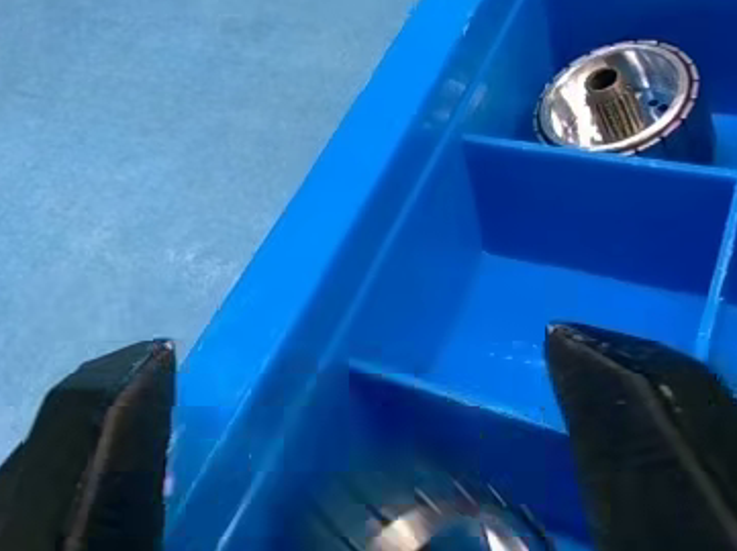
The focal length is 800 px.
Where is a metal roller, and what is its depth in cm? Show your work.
Location: (625, 98)
Endpoints: (546, 88), (703, 104)
Size in the image = sqrt((703 - 546)^2 + (104 - 88)^2) = 158 px
Real size ≈ 3.3 cm
Distance from the camera = focal length * real size / size in the image = 800 * 3.3 / 158 = 16.7 cm
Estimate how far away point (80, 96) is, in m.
0.31
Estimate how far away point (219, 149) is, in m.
0.27
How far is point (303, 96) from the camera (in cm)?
27.3
